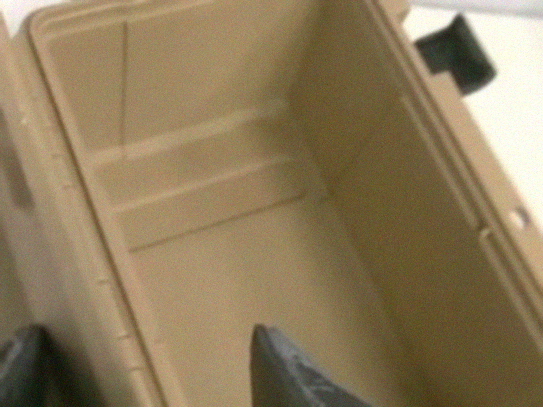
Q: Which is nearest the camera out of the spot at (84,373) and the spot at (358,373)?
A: spot at (84,373)
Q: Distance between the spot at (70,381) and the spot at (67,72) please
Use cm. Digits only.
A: 38.3
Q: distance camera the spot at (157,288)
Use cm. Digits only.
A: 55.7
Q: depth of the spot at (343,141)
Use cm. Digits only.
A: 56.9
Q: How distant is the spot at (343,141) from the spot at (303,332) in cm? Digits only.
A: 14.6
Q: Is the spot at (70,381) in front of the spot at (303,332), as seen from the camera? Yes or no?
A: Yes
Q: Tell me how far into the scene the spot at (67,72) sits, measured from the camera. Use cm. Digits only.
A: 48.4
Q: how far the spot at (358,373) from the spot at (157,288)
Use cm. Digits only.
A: 16.3
